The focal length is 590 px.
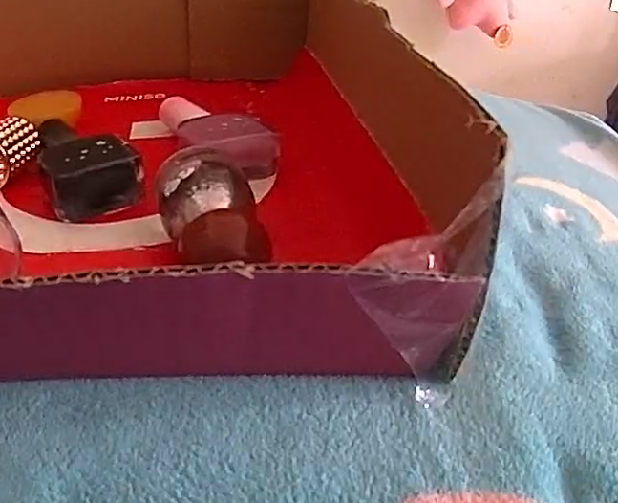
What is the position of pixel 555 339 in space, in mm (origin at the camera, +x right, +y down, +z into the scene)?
(82, 24, 181)

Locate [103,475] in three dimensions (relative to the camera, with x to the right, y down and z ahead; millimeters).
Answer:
(-46, 49, 118)

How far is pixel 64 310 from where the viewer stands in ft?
0.381

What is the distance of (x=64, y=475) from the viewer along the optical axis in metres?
0.117

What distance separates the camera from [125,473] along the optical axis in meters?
0.119

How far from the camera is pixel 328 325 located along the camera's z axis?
13.3 cm

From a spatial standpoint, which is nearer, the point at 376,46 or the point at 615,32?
the point at 376,46

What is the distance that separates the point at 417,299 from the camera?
0.128m

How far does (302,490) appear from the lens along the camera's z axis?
0.122 metres

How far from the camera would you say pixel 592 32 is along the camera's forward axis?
1.170 metres

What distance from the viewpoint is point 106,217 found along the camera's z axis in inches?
8.17

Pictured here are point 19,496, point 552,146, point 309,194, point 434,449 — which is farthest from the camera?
point 552,146

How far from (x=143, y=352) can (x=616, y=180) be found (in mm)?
321

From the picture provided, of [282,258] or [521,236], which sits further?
[521,236]

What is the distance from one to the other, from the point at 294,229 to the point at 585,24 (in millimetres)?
1263

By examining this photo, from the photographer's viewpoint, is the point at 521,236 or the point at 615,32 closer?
the point at 521,236

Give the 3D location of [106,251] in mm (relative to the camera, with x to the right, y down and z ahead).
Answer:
(-66, -2, 188)

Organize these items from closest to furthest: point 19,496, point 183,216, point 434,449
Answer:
point 19,496
point 434,449
point 183,216

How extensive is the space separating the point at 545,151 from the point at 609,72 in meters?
1.106

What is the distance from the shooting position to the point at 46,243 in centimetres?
19.0

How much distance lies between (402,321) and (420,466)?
0.035 m

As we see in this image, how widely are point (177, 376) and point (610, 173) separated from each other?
32.2 cm

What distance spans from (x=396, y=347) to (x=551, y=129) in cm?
32.8
